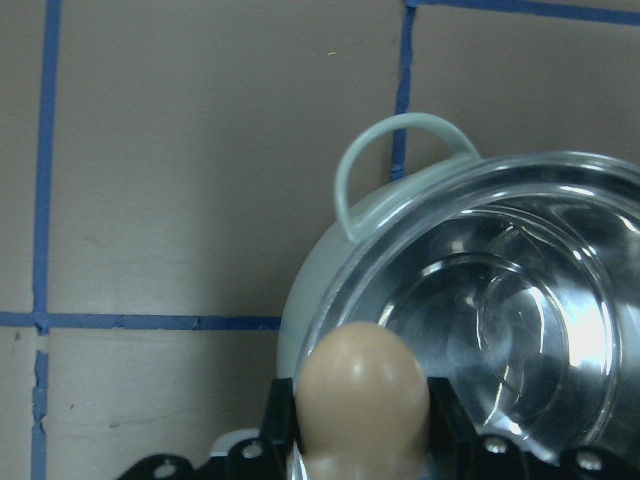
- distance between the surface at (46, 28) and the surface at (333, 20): 0.195 meters
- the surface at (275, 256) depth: 0.330 meters
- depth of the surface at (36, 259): 0.316 meters
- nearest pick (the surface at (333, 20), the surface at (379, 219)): The surface at (379, 219)
